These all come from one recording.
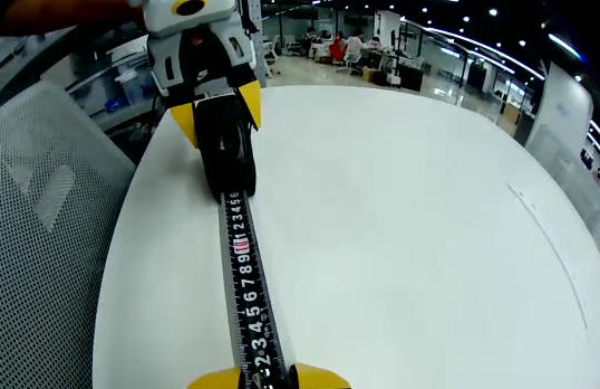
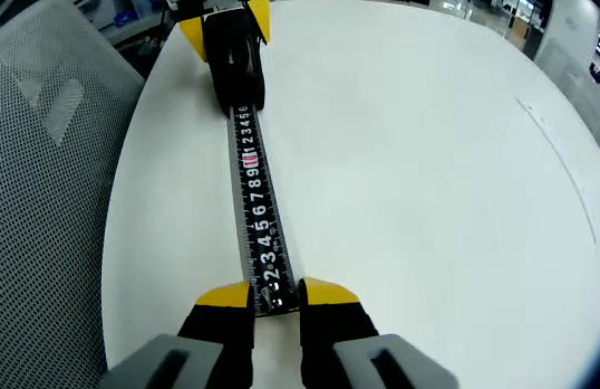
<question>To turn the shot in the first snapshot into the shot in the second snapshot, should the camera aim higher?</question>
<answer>no</answer>
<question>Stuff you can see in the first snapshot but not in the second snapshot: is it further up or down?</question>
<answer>up</answer>
